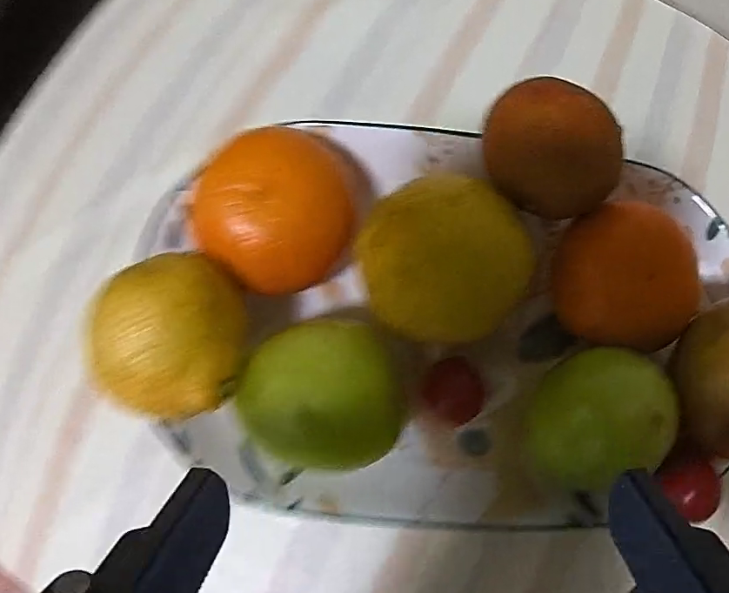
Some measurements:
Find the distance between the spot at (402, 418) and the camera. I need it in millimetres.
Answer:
182 mm
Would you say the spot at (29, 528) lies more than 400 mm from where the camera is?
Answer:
nope
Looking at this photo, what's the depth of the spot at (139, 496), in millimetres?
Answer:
213 mm
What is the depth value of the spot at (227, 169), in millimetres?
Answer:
182 mm
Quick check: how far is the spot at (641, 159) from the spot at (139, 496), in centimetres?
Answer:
29.5 cm
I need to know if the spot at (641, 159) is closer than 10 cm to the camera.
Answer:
nope
